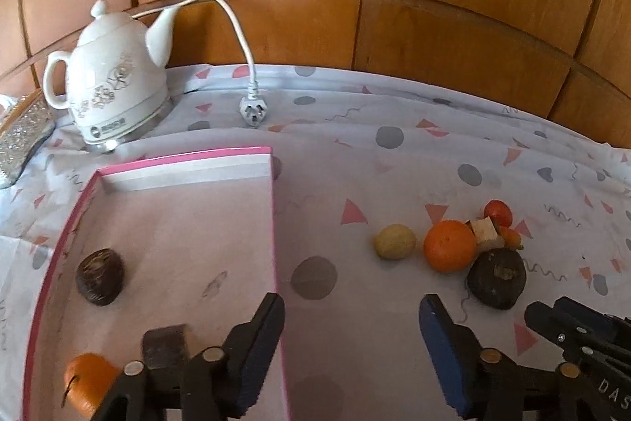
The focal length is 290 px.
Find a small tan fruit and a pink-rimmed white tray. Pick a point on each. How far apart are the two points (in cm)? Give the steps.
Small tan fruit: pixel (395, 242), depth ≈ 20.0 cm
Pink-rimmed white tray: pixel (189, 223), depth ≈ 20.0 cm
Gap in the image plane ≈ 16.0 cm
Depth gap = 20.0 - 20.0 = 0.0 cm
Total distance = sqrt(gap in the image plane^2 + depth gap^2) = sqrt(16.0^2 + 0.0^2) = 16.0 cm
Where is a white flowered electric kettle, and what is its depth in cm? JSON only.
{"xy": [130, 91], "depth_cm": 23.6}
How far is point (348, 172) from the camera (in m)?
0.263
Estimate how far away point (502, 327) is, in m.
0.182
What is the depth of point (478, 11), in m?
0.310
